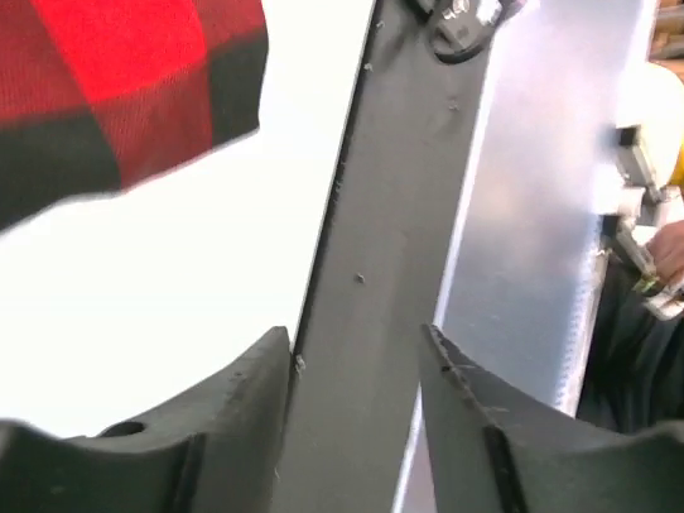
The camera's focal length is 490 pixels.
**Question:** What depth would a depth sensor at the camera report for point (432, 320) (cm)? Roughly is fine.
**Answer:** Point (432, 320) sits about 32 cm away.

**Question:** Nearer to camera: point (288, 225), or point (579, 282)?
**Answer:** That would be point (288, 225).

**Question:** Say the depth of point (289, 70). I need it in cm. Roughly is fine.
**Answer:** Looks like 21 cm.

**Question:** farther from camera: point (211, 306) than point (332, 220)? Reply YES or NO.
**Answer:** NO

**Question:** What is the depth value of point (342, 82) (cm)? Roughly is fine.
**Answer:** It's roughly 24 cm from the lens.

